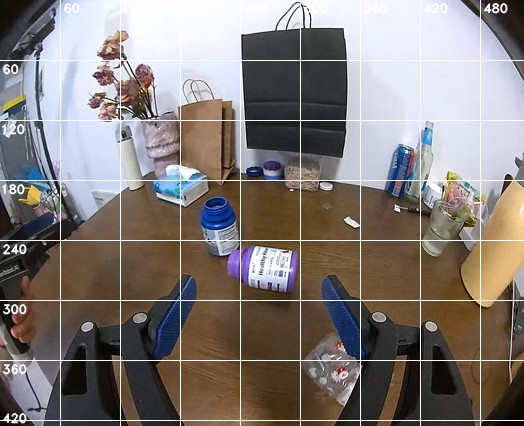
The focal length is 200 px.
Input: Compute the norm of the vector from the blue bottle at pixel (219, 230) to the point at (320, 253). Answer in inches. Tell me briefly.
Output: approx 7.4 inches
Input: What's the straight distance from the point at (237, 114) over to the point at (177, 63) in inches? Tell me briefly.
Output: Close to 12.0 inches.
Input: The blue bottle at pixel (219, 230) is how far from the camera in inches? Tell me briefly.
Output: I'd estimate 12.8 inches.
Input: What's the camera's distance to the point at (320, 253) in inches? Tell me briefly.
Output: Its depth is about 14.2 inches.
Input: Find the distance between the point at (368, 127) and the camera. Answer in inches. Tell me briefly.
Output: The point at (368, 127) sits about 19.0 inches away.
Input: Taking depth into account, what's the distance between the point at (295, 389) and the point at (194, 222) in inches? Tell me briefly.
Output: Somewhere around 15.4 inches.
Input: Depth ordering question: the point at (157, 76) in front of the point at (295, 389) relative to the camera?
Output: no
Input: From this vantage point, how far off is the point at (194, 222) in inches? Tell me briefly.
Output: The point at (194, 222) sits about 17.9 inches away.
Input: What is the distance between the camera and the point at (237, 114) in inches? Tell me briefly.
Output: Somewhere near 22.4 inches.
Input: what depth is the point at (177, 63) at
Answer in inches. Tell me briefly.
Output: Roughly 19.3 inches from the viewpoint.
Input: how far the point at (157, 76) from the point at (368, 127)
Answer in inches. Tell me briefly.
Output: Somewhere around 29.2 inches.
